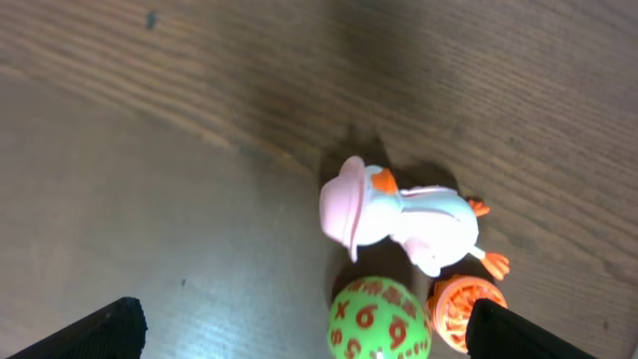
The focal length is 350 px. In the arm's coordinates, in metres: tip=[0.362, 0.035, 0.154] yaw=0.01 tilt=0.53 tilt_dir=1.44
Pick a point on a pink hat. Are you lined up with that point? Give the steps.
Pink hat: pixel (344, 189)
Spot straight below the gripper: (279, 255)
Error right in the picture ≈ 0.038 m
Error up in the picture ≈ 0.046 m
Picture right, in the arm's axes = (cos(yaw), sin(yaw)) = (cos(0.01), sin(0.01)) = (1.000, 0.010)
Picture up, in the arm's axes = (-sin(yaw), cos(yaw)) = (-0.010, 1.000)
Move = error right · picture right + error up · picture up = 0.038 · (1.000, 0.010) + 0.046 · (-0.010, 1.000) = (0.038, 0.046) m
Target = tip + move = (0.362, 0.035) + (0.038, 0.046) = (0.400, 0.081) m
Distance to move = √(0.038² + 0.046²) = 0.060 m
Lined up (within 0.02 m)? 0.060 ≥ 0.02, so no
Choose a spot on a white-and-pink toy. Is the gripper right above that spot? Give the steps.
White-and-pink toy: pixel (370, 211)
Spot straight below the gripper: (279, 255)
Error right in the picture ≈ 0.052 m
Error up in the picture ≈ 0.032 m
Picture right, in the arm's axes = (cos(yaw), sin(yaw)) = (cos(0.01), sin(0.01)) = (1.000, 0.010)
Picture up, in the arm's axes = (-sin(yaw), cos(yaw)) = (-0.010, 1.000)
Move = error right · picture right + error up · picture up = 0.052 · (1.000, 0.010) + 0.032 · (-0.010, 1.000) = (0.052, 0.033) m
Target = tip + move = (0.362, 0.035) + (0.052, 0.033) = (0.414, 0.068) m
Distance to move = √(0.052² + 0.033²) = 0.062 m
Lined up (within 0.02 m)? 0.062 ≥ 0.02, so no
